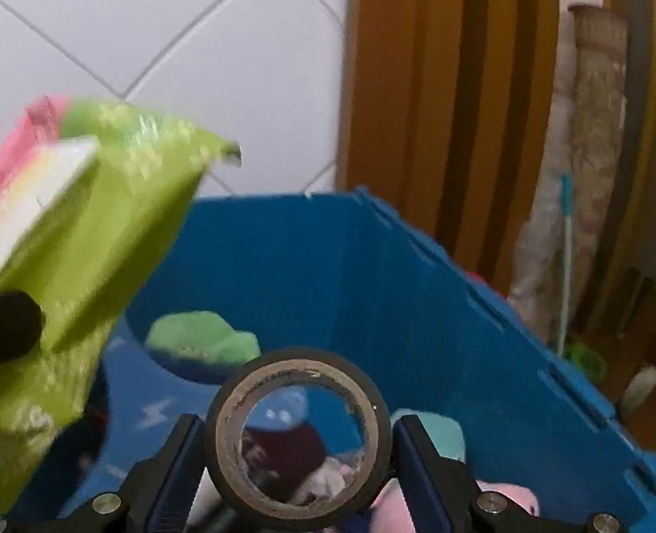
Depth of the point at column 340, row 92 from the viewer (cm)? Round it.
80

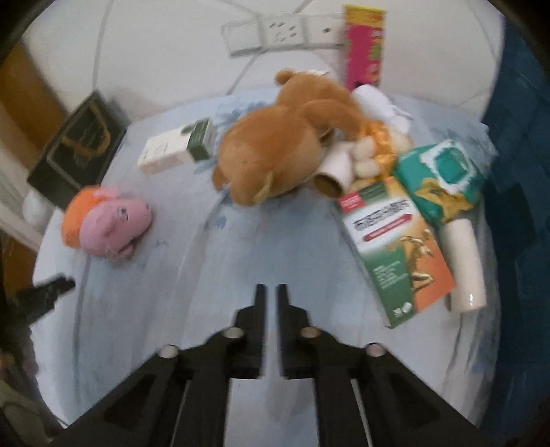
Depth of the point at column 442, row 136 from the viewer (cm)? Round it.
25

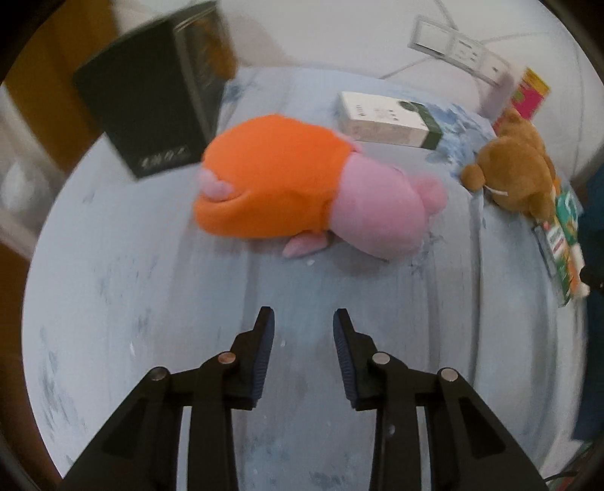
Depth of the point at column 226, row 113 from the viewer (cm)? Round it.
27

